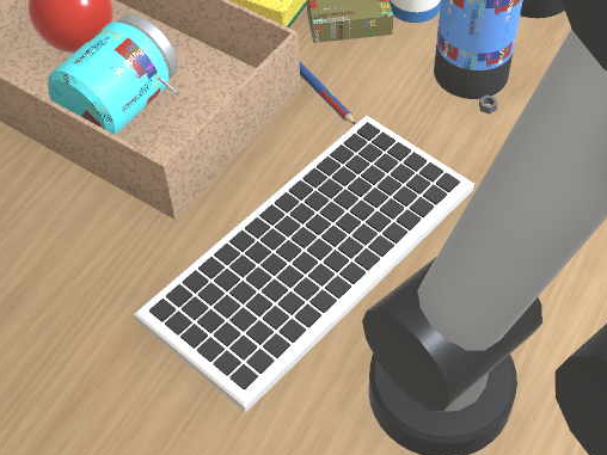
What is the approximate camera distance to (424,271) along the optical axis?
726 mm

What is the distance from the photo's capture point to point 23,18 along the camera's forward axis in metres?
1.09

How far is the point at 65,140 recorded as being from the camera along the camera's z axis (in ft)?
3.14

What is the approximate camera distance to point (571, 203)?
500mm

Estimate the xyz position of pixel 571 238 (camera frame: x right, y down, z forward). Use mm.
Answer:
(141, 6, 535)

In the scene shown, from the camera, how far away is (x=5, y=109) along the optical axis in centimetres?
98.7

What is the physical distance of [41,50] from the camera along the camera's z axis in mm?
1069

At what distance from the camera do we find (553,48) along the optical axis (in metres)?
1.06

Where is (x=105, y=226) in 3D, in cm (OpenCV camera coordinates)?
(-17.9, -0.1, 93.4)

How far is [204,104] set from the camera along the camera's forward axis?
1017 mm

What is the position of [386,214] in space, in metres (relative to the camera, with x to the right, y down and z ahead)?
(0.074, -0.012, 0.914)

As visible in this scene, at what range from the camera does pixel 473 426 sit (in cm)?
76.7
